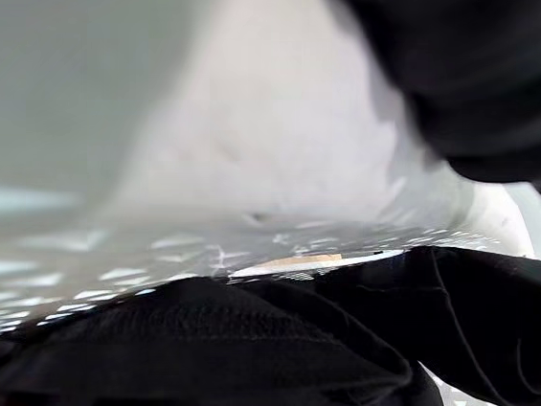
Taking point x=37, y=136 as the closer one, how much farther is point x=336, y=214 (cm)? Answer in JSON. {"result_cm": 3.2}
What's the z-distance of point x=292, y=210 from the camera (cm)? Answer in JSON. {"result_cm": 6.4}
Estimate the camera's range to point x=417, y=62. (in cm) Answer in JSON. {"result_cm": 4.9}
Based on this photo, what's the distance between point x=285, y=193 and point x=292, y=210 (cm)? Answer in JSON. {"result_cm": 0.6}
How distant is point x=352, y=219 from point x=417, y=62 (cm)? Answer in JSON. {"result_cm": 4.0}
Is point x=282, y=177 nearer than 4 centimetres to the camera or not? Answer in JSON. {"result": false}
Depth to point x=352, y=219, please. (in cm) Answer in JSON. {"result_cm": 7.7}
